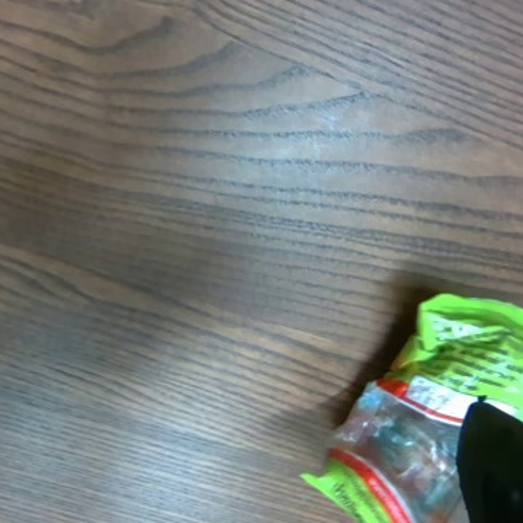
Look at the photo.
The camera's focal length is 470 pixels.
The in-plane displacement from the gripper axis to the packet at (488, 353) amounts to 129 millimetres to the right and 58 millimetres down.
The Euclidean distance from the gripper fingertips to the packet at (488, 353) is 174 millimetres.
